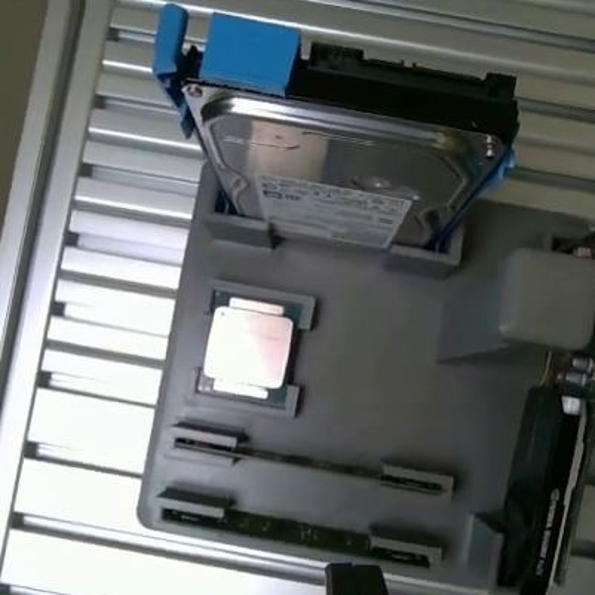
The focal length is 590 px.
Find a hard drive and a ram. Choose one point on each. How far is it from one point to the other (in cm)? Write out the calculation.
Hard drive: at (346, 168), depth ≈ 20.1 cm
Ram: at (281, 527), depth ≈ 30.2 cm
Difference in the image plane ≈ 15.5 cm
Depth difference = 30.2 - 20.1 = 10.1 cm
Total distance = √(difference in the image plane² + depth difference²) = √(15.5² + 10.1²) = 18.5 cm
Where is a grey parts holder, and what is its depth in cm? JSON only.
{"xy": [398, 385], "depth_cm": 31.5}
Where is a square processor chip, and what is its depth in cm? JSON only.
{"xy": [247, 347], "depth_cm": 30.3}
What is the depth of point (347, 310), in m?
0.317
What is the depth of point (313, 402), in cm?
31.5
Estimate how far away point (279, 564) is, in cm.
32.2
